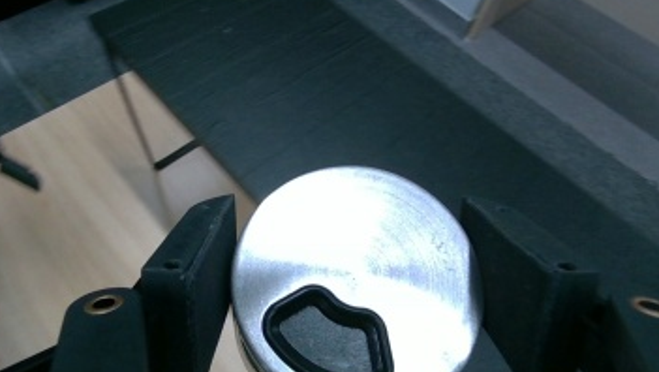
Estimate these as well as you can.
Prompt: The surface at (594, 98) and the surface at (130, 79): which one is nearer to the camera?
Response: surface at (130, 79)

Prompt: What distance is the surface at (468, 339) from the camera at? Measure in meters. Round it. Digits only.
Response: 0.08

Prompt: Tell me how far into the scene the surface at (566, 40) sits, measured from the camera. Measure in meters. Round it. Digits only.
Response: 2.10

